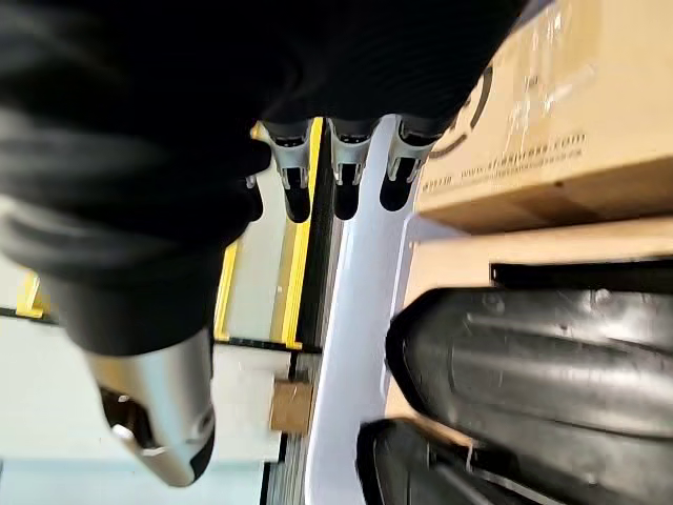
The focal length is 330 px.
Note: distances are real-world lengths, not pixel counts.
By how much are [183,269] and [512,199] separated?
0.258 metres

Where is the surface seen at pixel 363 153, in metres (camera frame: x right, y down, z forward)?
(0.018, -0.050, 0.143)

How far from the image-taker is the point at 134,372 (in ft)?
0.226

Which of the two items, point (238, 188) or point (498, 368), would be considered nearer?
point (238, 188)

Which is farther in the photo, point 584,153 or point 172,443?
point 584,153

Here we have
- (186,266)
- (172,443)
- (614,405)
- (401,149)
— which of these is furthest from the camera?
(614,405)

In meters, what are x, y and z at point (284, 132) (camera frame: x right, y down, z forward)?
(-0.013, -0.049, 0.120)

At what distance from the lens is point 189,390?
0.078 meters

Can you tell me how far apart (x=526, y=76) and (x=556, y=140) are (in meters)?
0.063

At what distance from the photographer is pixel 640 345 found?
0.602ft

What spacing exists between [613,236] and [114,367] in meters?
0.272

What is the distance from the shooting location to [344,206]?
180 millimetres

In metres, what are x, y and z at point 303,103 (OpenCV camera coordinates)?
(-0.004, -0.036, 0.074)

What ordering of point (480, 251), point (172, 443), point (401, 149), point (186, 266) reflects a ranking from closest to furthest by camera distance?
point (186, 266), point (172, 443), point (401, 149), point (480, 251)

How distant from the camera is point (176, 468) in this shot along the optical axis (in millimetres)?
92

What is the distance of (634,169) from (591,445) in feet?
0.519

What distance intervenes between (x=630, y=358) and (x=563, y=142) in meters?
0.132

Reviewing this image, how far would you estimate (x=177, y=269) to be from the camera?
0.195 ft

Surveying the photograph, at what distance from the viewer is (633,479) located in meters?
0.175

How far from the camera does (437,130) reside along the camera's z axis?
0.110 meters

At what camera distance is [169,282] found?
0.060 metres

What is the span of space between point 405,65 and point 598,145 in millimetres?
186

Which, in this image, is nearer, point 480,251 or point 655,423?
point 655,423
